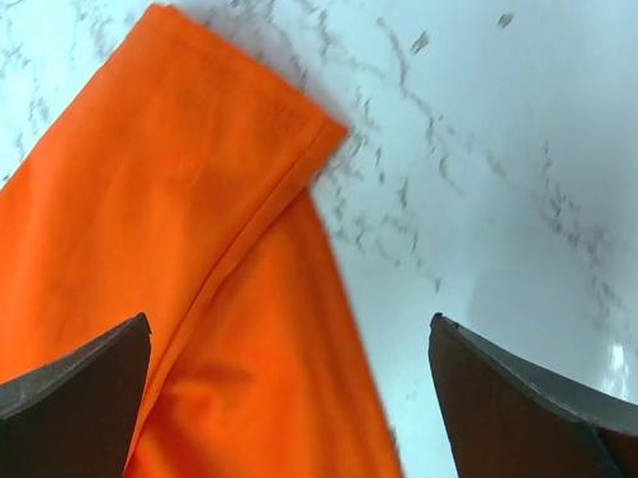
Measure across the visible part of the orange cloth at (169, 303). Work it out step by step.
Physical size ≈ 20.5 cm
Endpoints: (2, 190), (396, 458)
Size in the image = √((396 − 2)² + (458 − 190)²) = 477 px
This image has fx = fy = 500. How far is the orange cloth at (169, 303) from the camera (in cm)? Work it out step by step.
Depth = focal length × physical size ÷ size in the image = 500 × 20.5 ÷ 477 = 21.5 cm
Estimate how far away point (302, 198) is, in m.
0.19
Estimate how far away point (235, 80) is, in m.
0.19
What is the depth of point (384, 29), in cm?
17.5
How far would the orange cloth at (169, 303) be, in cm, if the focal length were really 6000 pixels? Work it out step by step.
Depth = focal length × physical size ÷ size in the image = 6000 × 20.5 ÷ 477 = 257.9 cm
